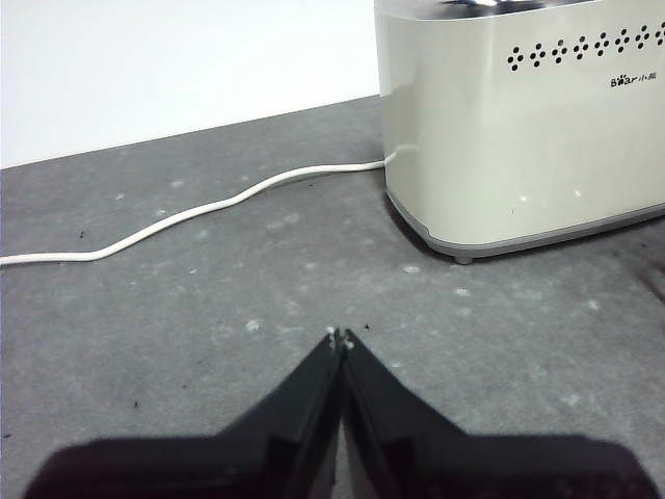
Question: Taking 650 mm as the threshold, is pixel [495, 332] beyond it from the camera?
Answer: nope

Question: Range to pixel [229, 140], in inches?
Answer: 26.1 in

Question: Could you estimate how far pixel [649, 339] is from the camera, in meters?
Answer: 0.274 m

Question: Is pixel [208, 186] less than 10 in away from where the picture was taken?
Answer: nope

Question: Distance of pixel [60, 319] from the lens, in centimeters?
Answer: 35.7 cm

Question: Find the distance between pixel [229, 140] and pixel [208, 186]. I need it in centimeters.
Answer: 15.0 cm

